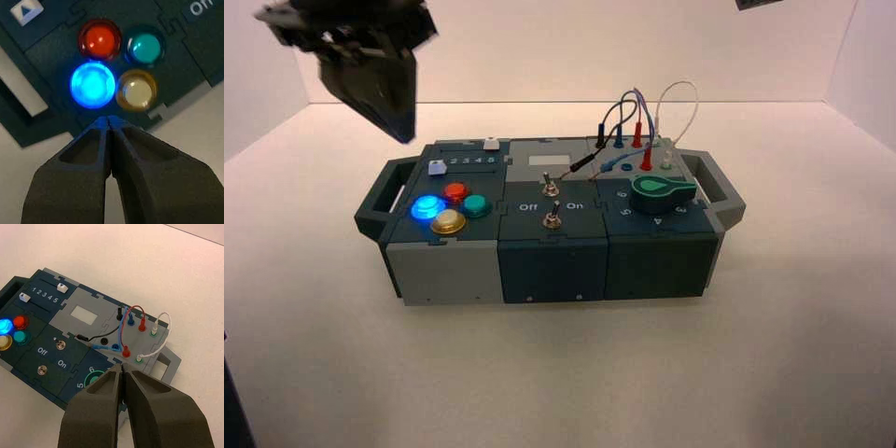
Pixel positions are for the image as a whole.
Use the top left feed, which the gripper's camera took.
Q1. Tell me if the yellow button at (136, 90) is wider than 6.2cm. True or false?
A1. False

Q2. how wide the blue button at (92, 85) is?
A2. 3.4cm

Q3. How far is the blue button at (92, 85) to the white slider at (27, 9)?
A3. 6.9cm

Q4. Width across the red button at (100, 41), please.
A4. 3.1cm

